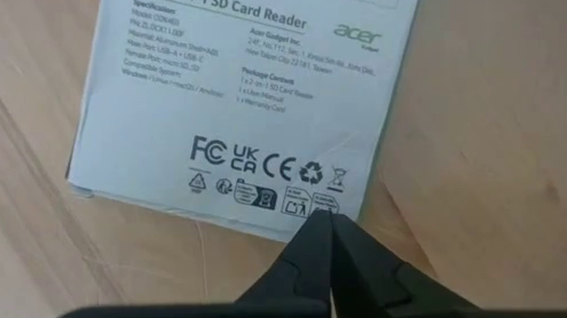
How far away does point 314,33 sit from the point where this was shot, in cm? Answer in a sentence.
The depth is 9.6 centimetres.
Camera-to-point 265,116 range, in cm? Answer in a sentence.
That's 9.7 centimetres.
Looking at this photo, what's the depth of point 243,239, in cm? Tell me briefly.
Close to 11.6 centimetres.
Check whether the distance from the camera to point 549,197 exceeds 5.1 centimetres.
yep
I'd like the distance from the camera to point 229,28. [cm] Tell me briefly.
Around 9.6 centimetres.
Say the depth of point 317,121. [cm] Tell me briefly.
Close to 9.7 centimetres.
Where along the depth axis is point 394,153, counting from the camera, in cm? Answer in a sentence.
That's 11.2 centimetres.
